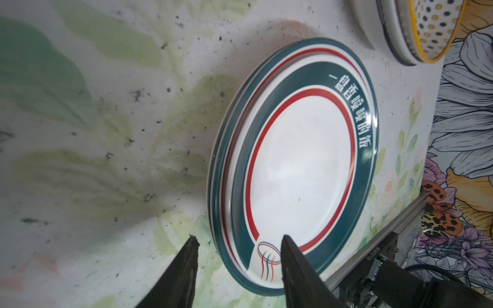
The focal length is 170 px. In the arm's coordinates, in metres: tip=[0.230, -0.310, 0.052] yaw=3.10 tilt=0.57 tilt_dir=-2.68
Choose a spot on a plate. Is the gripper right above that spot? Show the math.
Plate: pixel (286, 156)
Going straight down, the gripper lands at: (230, 232)
Gap right in the image ≈ 0.061 m
Gap up in the image ≈ 0.034 m
Image right, in the arm's axes = (cos(yaw), sin(yaw)) = (cos(3.10), sin(3.10)) = (-0.999, 0.042)
Image up, in the arm's axes = (-sin(yaw), cos(yaw)) = (-0.042, -0.999)
Move = gap right × image right + gap up × image up = 0.061 × (-0.999, 0.042) + 0.034 × (-0.042, -0.999) = (-0.062, -0.031) m
Target = tip + move = (0.230, -0.310) + (-0.062, -0.031) = (0.168, -0.341) m
Length of the move = √((-0.062)² + (-0.031)²) = 0.069 m
Lined up (within 0.02 m)? 0.069 ≥ 0.02, so no
